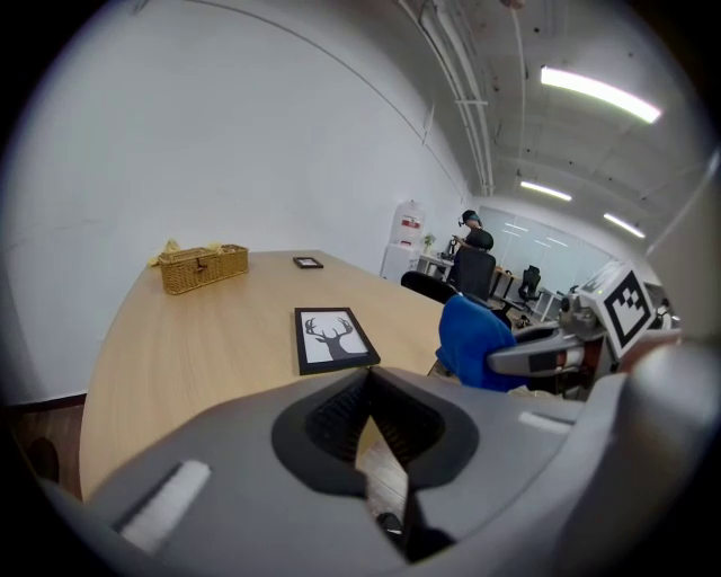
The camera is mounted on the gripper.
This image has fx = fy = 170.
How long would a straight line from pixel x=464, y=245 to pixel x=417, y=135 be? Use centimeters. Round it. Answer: 135 centimeters
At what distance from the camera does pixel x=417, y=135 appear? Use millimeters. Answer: 1442 millimeters
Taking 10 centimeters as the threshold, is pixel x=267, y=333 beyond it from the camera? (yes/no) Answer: Yes
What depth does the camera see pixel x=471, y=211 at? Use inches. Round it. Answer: 74 inches
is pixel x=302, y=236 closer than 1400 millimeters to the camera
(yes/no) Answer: Yes
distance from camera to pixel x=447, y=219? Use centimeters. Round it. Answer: 291 centimeters
